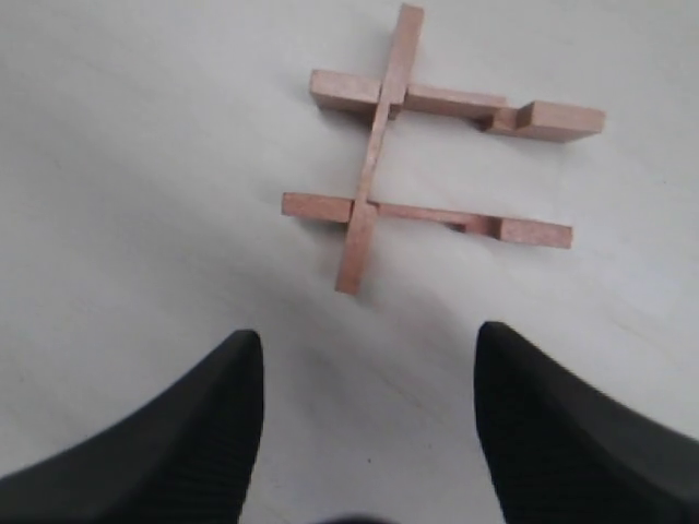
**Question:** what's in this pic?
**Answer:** A wrist or gripper camera view of notched, reddish-brown bars, one crossing two others, on a pale surface, with two dark, blurry gripper fingers at the bottom.

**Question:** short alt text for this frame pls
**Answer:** Gripper fingers near crossed notched bars on a pale surface

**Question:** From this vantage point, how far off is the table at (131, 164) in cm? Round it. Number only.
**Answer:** 16

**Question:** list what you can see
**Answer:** interlocked reddish-brown notched bars, pale surface, two dark gripper fingers

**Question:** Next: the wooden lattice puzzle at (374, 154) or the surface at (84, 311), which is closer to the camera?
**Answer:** wooden lattice puzzle at (374, 154)

